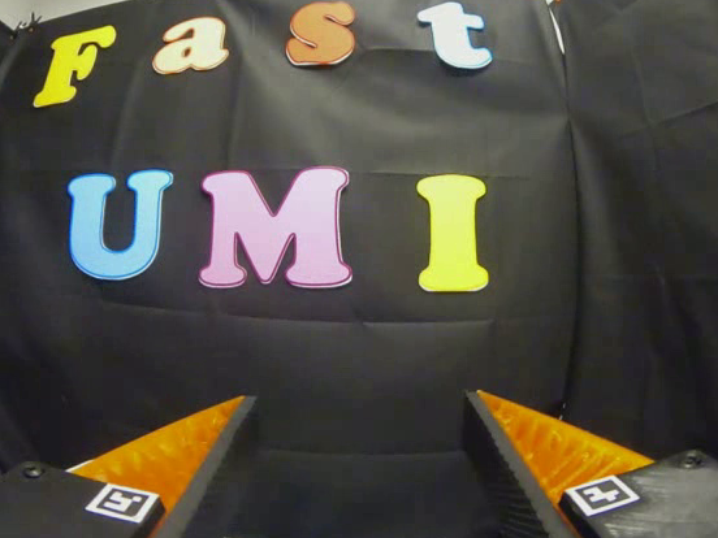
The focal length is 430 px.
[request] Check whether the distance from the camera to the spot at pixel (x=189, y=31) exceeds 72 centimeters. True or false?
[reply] True.
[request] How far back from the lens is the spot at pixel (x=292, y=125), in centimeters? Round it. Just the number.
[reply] 97
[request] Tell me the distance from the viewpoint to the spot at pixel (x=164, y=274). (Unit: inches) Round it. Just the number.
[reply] 37
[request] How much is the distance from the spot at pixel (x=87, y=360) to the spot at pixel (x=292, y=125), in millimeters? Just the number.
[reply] 879
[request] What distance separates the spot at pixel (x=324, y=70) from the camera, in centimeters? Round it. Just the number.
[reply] 99
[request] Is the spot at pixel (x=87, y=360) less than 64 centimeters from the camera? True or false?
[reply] False.
